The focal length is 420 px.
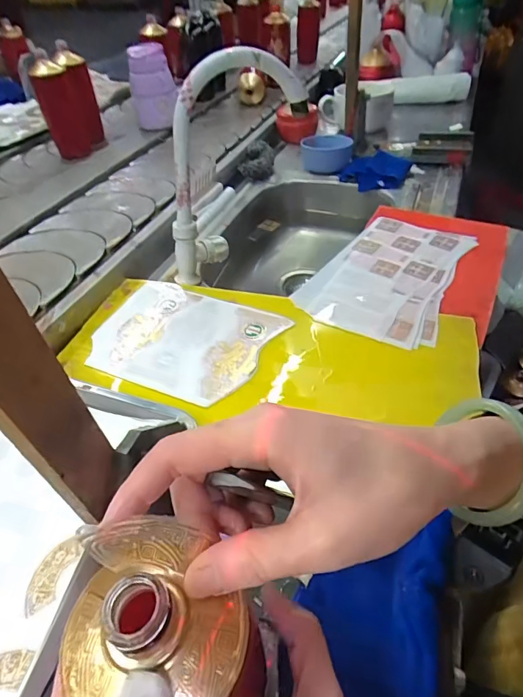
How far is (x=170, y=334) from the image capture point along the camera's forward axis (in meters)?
0.554

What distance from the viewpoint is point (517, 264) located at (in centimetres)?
105.1

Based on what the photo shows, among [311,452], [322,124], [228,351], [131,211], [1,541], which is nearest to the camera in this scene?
[311,452]

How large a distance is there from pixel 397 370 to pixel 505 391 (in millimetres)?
677

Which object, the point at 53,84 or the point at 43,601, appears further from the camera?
the point at 53,84

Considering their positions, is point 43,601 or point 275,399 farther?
point 275,399

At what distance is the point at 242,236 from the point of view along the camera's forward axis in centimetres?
87.1

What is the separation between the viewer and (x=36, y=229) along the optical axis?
74.9cm

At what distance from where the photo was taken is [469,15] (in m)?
1.442

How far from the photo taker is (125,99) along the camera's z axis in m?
1.308

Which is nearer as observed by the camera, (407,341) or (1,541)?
(1,541)

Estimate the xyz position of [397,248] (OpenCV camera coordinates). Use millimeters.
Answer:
(212, -157, 657)

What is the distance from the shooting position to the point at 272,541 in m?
0.170

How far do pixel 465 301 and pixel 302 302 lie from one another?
0.218 m

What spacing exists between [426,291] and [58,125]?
872 millimetres

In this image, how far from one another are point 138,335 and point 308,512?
0.440 metres

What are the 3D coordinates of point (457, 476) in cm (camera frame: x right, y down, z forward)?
(8.6, 5.6, 18.4)

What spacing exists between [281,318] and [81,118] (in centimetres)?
72.9

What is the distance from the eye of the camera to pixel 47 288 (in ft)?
2.034

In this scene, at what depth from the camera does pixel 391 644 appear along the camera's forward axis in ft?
0.843

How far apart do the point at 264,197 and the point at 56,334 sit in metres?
0.532

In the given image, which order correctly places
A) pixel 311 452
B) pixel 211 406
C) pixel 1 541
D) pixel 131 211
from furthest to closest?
pixel 131 211
pixel 211 406
pixel 1 541
pixel 311 452

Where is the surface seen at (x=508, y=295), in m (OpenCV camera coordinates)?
(0.592, -0.128, 1.005)
